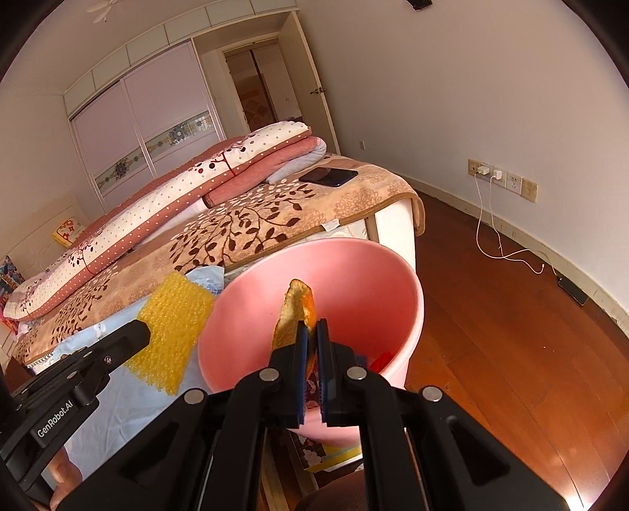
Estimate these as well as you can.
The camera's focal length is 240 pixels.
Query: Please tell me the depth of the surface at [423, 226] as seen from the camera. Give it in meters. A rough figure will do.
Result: approximately 0.50 metres
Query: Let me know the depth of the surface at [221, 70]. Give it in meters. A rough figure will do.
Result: approximately 2.12 metres
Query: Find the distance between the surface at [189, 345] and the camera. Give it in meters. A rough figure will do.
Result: approximately 0.13 metres
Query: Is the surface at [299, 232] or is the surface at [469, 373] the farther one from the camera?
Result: the surface at [469, 373]
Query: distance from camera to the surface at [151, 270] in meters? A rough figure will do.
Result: approximately 0.47 metres
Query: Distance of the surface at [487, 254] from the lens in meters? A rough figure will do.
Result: approximately 0.86 metres
